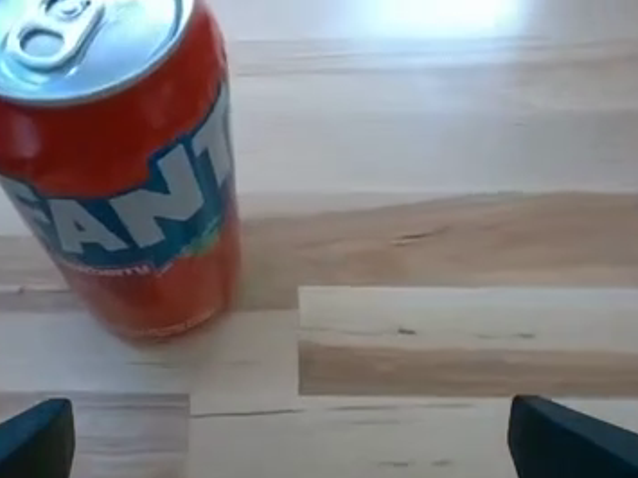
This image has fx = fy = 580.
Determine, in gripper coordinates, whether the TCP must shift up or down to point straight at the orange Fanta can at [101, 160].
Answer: up
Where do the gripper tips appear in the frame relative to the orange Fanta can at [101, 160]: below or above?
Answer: below
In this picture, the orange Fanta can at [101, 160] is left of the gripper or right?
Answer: left
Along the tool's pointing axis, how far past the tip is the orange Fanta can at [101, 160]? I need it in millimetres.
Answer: 34
